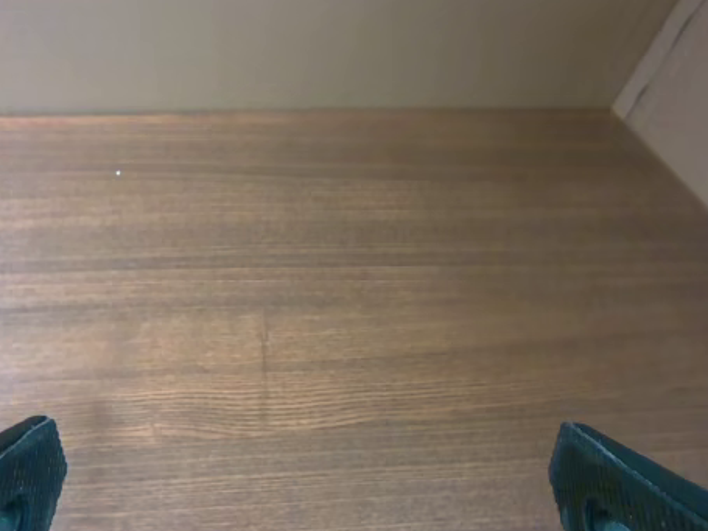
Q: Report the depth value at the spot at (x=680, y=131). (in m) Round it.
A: 0.61 metres.
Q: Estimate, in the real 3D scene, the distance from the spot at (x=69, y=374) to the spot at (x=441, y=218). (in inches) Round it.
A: 14 inches.
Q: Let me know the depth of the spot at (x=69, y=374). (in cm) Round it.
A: 34 centimetres.
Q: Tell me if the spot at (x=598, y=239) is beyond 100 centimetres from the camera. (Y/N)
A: N.
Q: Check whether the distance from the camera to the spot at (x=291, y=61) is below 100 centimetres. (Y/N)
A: Y.
